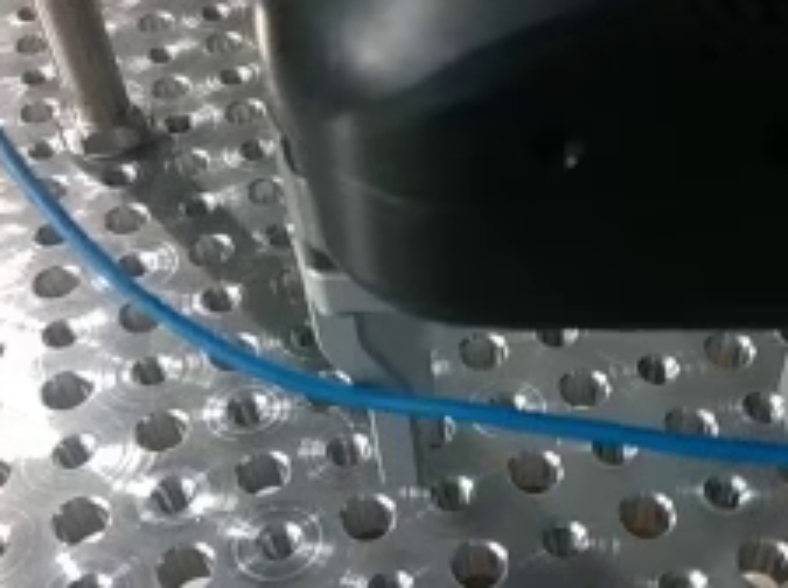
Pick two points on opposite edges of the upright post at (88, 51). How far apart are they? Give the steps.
Actual size: about 1.1 cm
Edge pixels: (56, 62), (110, 45)
Size in pixels = sqrt((110 - 56)^2 + (62 - 45)^2) = 57 px
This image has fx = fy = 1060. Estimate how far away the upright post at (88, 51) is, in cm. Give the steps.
Depth = focal length * actual size / size in pixels = 1060 * 1.1 / 57 = 20.5 cm
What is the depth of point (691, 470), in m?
0.176
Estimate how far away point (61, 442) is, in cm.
18.0
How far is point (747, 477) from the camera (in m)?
0.176
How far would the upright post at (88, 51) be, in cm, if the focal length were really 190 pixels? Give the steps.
Depth = focal length * actual size / size in pixels = 190 * 1.1 / 57 = 3.7 cm
